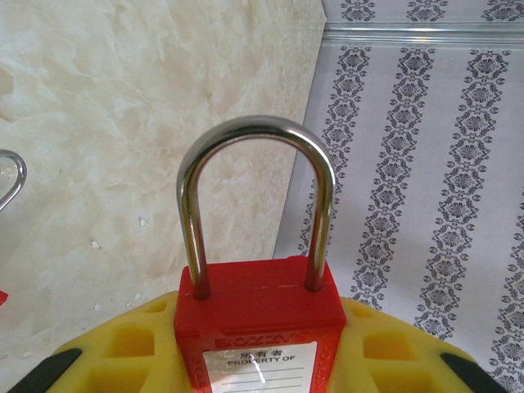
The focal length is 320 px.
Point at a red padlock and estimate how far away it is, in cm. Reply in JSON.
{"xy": [263, 333], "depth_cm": 7.0}
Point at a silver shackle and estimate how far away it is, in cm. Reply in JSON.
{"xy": [251, 127], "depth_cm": 5.9}
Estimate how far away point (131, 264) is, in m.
0.29
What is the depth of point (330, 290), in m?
0.08
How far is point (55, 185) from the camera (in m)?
0.20
